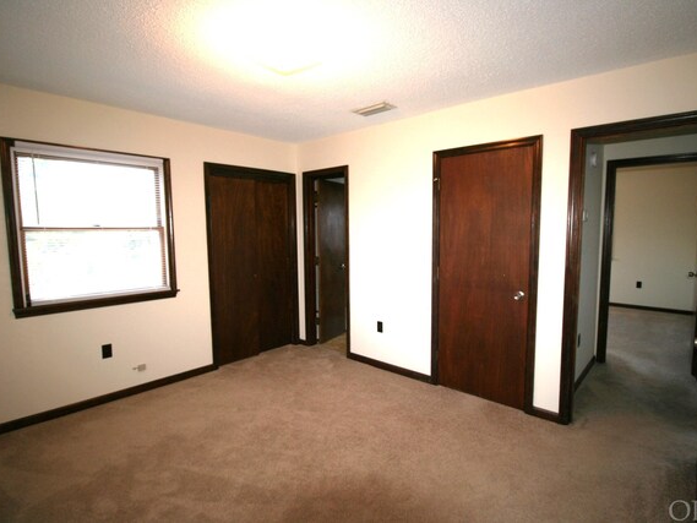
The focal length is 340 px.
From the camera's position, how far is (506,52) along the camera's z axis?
77.2 inches

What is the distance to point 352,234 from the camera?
3824 millimetres

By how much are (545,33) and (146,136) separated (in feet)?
10.4

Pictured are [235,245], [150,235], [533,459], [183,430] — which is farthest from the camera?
[235,245]

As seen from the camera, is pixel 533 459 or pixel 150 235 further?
pixel 150 235

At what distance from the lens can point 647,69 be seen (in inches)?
81.3

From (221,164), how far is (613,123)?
3.42 meters

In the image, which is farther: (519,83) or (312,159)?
(312,159)

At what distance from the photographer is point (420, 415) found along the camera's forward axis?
105 inches

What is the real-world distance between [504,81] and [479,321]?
73.6 inches

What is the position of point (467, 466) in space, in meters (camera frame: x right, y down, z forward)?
(0.75, 1.28, 2.09)

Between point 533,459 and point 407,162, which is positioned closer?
point 533,459

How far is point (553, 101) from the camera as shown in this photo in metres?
2.42

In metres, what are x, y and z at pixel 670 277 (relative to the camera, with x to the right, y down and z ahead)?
(5.60, 0.28, 5.69)

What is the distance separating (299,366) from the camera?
371cm

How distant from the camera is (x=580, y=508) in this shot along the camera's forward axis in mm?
1738

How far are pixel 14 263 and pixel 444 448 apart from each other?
332 cm

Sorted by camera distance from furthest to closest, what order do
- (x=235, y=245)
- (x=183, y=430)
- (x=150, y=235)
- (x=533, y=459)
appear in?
(x=235, y=245), (x=150, y=235), (x=183, y=430), (x=533, y=459)

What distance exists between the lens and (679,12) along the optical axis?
1.57 m

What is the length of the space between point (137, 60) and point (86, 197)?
1361mm

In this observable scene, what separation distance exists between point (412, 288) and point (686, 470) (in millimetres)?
2192

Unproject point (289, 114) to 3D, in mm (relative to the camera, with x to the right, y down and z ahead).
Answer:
(-523, -1326, 3097)

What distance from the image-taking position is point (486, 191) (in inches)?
109
